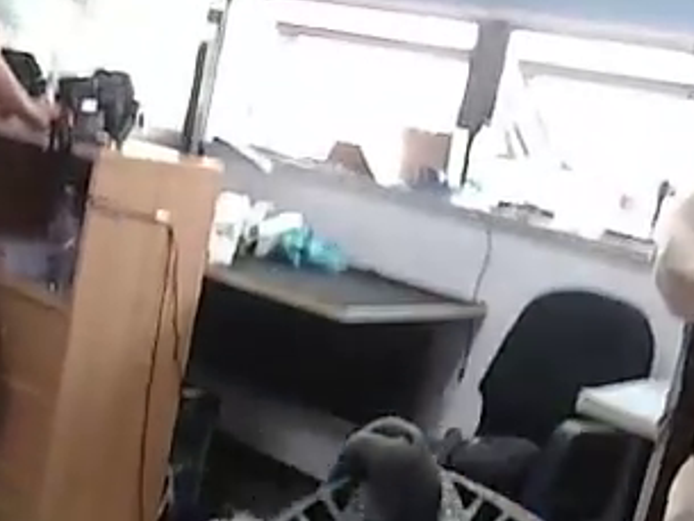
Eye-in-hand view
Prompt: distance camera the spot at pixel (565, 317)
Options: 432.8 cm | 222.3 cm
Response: 222.3 cm

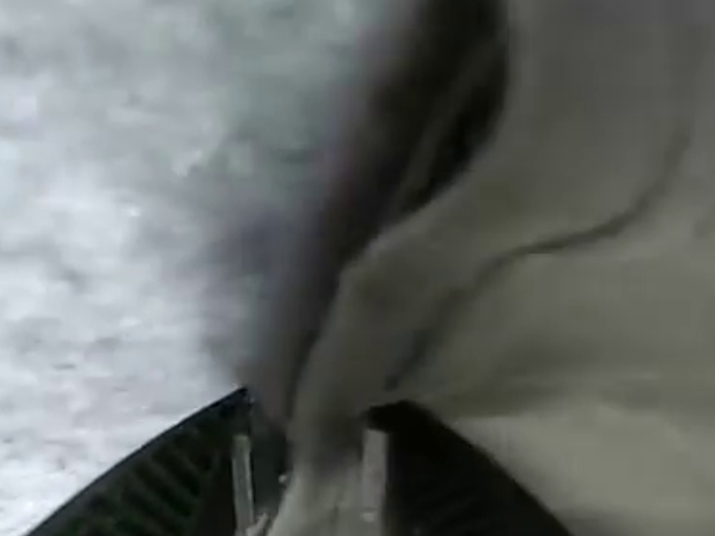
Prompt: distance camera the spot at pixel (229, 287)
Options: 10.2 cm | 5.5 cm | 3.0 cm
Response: 10.2 cm

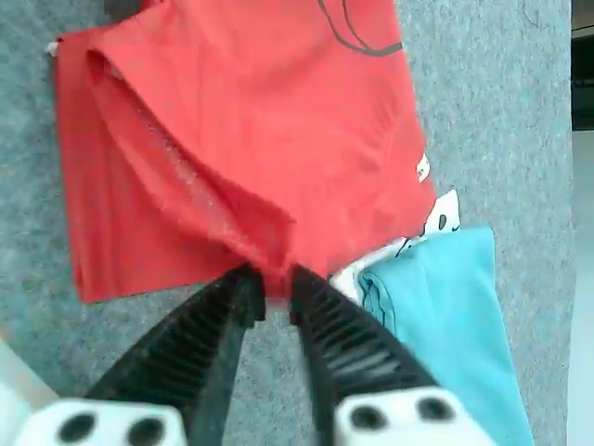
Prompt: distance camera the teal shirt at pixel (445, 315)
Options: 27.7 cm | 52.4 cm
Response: 27.7 cm

